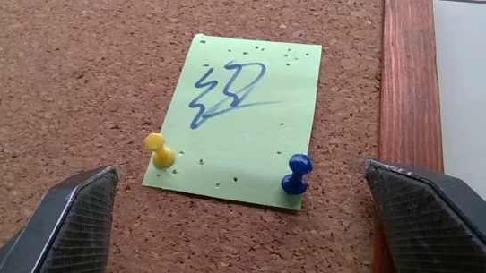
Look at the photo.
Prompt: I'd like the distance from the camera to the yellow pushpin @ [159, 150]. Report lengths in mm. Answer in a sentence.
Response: The yellow pushpin @ [159, 150] has a depth from the camera of 116 millimeters.

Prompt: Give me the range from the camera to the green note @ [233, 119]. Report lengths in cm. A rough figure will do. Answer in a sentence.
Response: From where the picture was taken, the green note @ [233, 119] is about 13 centimeters away.

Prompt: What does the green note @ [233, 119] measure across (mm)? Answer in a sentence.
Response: The true width of the green note @ [233, 119] is 52 millimeters.

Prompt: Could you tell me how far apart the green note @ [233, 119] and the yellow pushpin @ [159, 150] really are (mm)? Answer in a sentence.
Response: From the green note @ [233, 119] to the yellow pushpin @ [159, 150] it is 30 millimeters.

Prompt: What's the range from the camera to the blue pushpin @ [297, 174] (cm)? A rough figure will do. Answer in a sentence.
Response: The camera is separated from the blue pushpin @ [297, 174] by 10 centimeters.

